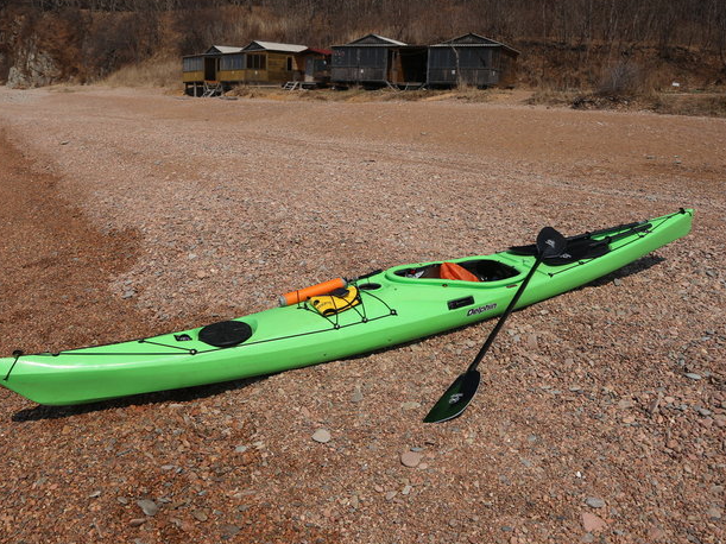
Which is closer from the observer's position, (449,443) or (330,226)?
(449,443)

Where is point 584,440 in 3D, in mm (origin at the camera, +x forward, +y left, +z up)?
(4342, -1697, -1298)

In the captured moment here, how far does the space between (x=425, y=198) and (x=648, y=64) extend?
2981cm

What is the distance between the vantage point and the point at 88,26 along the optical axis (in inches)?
2368

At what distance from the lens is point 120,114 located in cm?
2840

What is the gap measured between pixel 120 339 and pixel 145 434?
1.71 metres

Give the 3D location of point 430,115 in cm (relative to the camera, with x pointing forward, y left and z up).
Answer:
(2105, -256, 598)

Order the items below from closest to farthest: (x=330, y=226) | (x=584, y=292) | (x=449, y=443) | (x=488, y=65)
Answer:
(x=449, y=443) < (x=584, y=292) < (x=330, y=226) < (x=488, y=65)

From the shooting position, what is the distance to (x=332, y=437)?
4.35 meters

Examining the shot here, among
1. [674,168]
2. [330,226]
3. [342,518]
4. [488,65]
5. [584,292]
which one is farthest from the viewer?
[488,65]

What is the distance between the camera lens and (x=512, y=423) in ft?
14.9

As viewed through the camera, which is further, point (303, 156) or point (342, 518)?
point (303, 156)

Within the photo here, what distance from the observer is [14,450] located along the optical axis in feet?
13.5

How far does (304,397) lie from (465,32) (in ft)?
129

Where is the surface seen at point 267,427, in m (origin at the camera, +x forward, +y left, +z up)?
(4.47, 0.79, -1.28)

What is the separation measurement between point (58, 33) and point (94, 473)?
226 feet

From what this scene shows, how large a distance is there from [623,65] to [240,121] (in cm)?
1630

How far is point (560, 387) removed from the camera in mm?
4946

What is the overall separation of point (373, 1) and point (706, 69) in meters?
30.7

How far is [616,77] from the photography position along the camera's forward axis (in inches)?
896

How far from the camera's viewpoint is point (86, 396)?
4.35 metres

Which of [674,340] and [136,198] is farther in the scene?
[136,198]

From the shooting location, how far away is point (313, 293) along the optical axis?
5448 millimetres
